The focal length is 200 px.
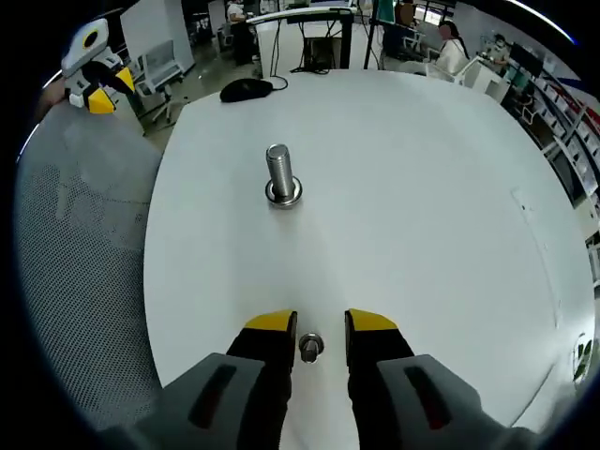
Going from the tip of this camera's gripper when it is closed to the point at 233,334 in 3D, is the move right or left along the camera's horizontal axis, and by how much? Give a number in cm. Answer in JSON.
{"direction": "left", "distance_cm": 7.9}

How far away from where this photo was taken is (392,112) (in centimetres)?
29.0

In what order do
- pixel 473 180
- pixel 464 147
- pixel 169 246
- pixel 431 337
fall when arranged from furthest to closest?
pixel 464 147 → pixel 473 180 → pixel 169 246 → pixel 431 337

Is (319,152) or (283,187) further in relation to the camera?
(319,152)

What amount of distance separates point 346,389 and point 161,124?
9.746ft

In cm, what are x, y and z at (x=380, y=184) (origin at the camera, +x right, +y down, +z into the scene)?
(8.5, -4.6, 21.8)

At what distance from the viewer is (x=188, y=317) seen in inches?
6.20

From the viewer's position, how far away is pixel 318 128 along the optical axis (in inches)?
10.57

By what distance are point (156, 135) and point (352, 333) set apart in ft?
8.980

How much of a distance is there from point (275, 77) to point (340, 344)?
52.8cm

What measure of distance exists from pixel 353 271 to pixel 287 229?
3.03 inches

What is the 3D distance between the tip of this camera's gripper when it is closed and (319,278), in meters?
0.046

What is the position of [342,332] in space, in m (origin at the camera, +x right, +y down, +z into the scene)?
(0.031, 0.094, 0.150)

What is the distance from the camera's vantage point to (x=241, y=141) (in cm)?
26.6

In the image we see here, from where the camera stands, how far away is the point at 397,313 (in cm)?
15.3

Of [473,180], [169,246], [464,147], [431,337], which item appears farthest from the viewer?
[464,147]

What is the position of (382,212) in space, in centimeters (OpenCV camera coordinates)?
(8.1, -1.2, 20.1)

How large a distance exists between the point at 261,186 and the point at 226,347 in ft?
0.585

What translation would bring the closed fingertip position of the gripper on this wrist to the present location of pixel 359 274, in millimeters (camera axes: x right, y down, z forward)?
(37, -8, 46)

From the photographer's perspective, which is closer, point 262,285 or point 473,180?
point 262,285

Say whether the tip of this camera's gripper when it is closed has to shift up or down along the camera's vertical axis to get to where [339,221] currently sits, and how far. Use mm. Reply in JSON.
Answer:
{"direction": "up", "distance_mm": 57}

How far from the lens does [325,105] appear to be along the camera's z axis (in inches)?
11.85

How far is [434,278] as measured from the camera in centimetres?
16.4

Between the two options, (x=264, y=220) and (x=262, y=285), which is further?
(x=264, y=220)

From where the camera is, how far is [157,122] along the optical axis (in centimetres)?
188.8

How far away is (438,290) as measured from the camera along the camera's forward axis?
0.520 feet

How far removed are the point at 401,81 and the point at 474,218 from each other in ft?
1.339
